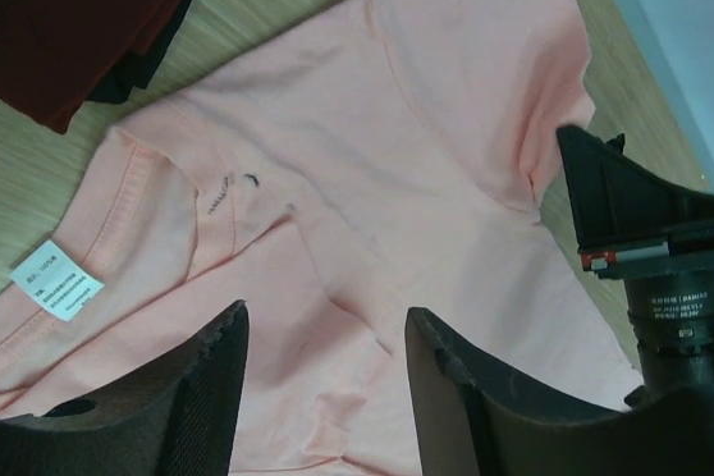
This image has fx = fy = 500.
Q1. With x increasing rightward, is the step dx from the image centre to the small white tag at column 49, row 275 positive?
A1. no

Q2. Dragging the small white tag at column 49, row 275 to the right in the image: toward the centre or away from the centre?
A2. toward the centre

